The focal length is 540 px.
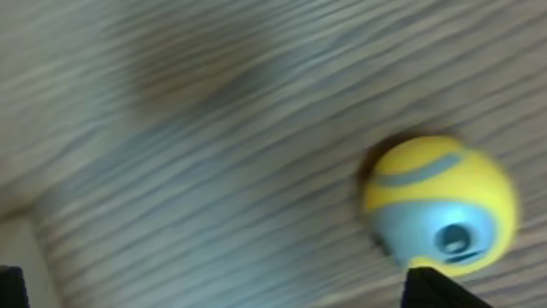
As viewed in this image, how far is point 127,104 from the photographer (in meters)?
0.240

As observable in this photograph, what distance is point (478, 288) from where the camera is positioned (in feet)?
0.938

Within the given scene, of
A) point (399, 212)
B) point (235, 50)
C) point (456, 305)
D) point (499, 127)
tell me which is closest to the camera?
point (456, 305)

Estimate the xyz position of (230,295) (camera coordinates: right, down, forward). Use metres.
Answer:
(-0.022, 0.069, 0.272)

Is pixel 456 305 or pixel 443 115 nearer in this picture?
pixel 456 305

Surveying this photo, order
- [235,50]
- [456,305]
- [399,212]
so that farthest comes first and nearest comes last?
1. [235,50]
2. [399,212]
3. [456,305]

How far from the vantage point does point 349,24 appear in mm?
243

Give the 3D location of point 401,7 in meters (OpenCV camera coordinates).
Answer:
(0.056, -0.065, 0.244)

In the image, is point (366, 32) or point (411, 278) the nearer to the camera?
point (411, 278)

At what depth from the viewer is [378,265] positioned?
0.277 m

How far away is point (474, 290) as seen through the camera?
0.286m

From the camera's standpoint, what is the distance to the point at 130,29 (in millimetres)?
231

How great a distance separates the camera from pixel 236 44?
0.239 m

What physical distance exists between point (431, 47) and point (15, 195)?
0.671 ft

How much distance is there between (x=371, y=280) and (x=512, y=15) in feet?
0.458

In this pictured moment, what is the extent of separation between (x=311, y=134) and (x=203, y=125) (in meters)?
0.050

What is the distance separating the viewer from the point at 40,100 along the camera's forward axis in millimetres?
235

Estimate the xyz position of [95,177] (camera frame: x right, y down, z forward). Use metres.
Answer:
(-0.084, 0.011, 0.248)

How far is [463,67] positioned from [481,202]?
0.071 metres

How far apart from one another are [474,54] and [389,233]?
3.69 inches

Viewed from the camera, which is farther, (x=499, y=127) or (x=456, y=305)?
(x=499, y=127)

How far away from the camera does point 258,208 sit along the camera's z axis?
0.858 feet

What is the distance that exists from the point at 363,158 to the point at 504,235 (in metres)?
0.067
